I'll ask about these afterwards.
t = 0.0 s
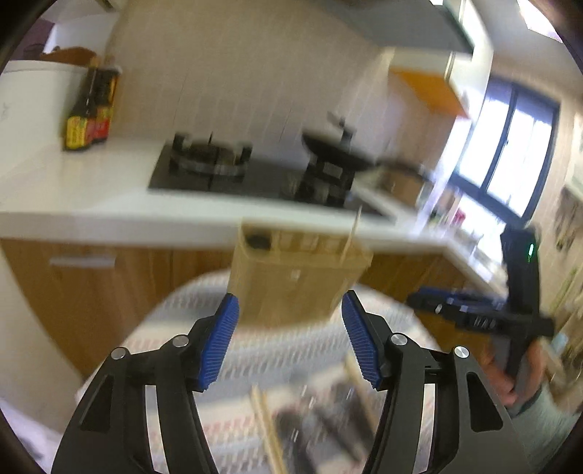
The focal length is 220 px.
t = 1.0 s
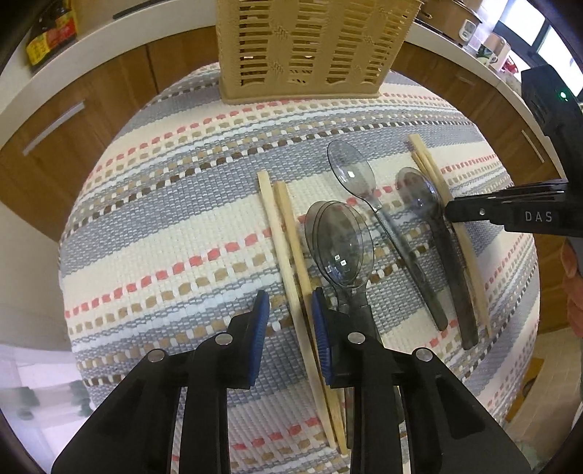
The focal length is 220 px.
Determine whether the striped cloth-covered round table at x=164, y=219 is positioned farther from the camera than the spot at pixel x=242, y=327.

Yes.

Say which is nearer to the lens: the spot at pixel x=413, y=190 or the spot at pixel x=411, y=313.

The spot at pixel x=411, y=313.

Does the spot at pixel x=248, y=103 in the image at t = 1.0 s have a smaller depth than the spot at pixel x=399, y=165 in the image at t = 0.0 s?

Yes.

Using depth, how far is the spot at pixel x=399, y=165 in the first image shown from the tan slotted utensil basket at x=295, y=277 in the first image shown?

Approximately 19.3 inches.

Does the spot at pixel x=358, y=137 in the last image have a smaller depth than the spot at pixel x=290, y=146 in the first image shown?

Yes.

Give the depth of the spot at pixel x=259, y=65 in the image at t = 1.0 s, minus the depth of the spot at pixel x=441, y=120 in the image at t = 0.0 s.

-37.0 inches.

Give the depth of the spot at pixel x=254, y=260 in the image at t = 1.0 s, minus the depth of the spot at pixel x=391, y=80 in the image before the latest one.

-30.1 inches.

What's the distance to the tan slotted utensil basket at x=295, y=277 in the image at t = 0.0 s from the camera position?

Approximately 10.9 inches.

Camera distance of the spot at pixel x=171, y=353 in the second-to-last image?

Approximately 2.5 inches.

